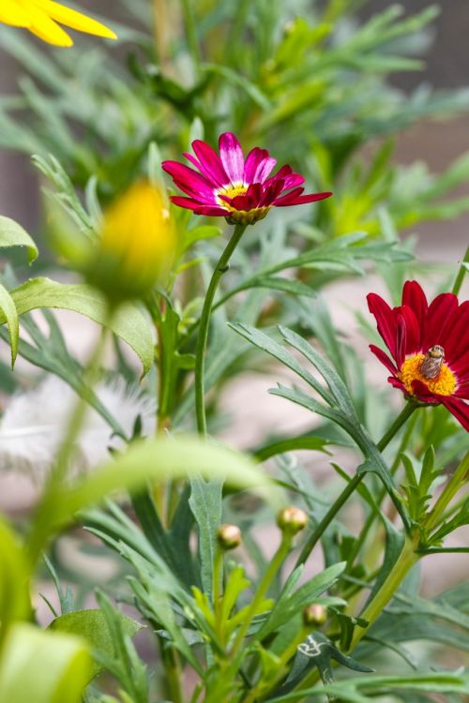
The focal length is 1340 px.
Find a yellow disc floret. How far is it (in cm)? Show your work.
Position in the image: (432, 384)
Endpoints: (400, 368), (455, 386)
Size in pixels = √((455 - 400)² + (386 - 368)²) = 58 px
Real size ≈ 1.5 cm
Distance from the camera = focal length · real size / size in pixels = 1340 · 1.5 / 58 = 34.7 cm
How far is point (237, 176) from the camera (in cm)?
38.5
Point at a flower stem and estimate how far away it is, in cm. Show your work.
Position in the image: (65, 455)
Endpoints: (31, 561), (110, 310)
Size in pixels = √((110 - 31)² + (561 - 310)²) = 263 px
Real size ≈ 4.9 cm
Distance from the camera = focal length · real size / size in pixels = 1340 · 4.9 / 263 = 25.0 cm
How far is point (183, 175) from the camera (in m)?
0.369
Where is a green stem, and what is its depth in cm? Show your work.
Position in the image: (206, 324)
Endpoints: (199, 433), (236, 225)
Size in pixels = √((236 - 199)² + (433 - 225)²) = 211 px
Real size ≈ 5.6 cm
Distance from the camera = focal length · real size / size in pixels = 1340 · 5.6 / 211 = 35.6 cm
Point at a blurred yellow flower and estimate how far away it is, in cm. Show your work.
Position in the image: (134, 244)
Endpoints: (116, 298), (152, 185)
Size in pixels = √((152 - 116)² + (298 - 185)²) = 119 px
Real size ≈ 2.1 cm
Distance from the camera = focal length · real size / size in pixels = 1340 · 2.1 / 119 = 23.6 cm
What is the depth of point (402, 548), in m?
0.367
